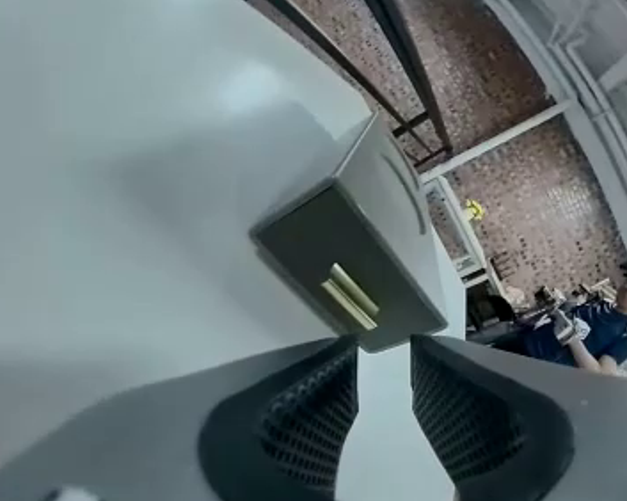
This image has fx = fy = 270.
Q: At what distance from the camera does the point at (219, 111) appear?
A: 0.179 meters
Q: Range to the point at (574, 116)?
A: 1.836 meters
Q: The point at (274, 128) and the point at (219, 111): distance?
A: 0.061 meters
Q: need distance the point at (574, 116) to the point at (498, 15)
A: 1.623 meters
Q: How far does the camera sit from the point at (558, 31)?
A: 1.412 meters
Q: What is the depth value of the point at (372, 345)?
A: 0.176 meters
Q: From the camera's point of view, is the point at (498, 15) or the point at (274, 128) farther away?
A: the point at (498, 15)
Q: The point at (372, 345) from the point at (558, 31), distance?
A: 3.505 meters
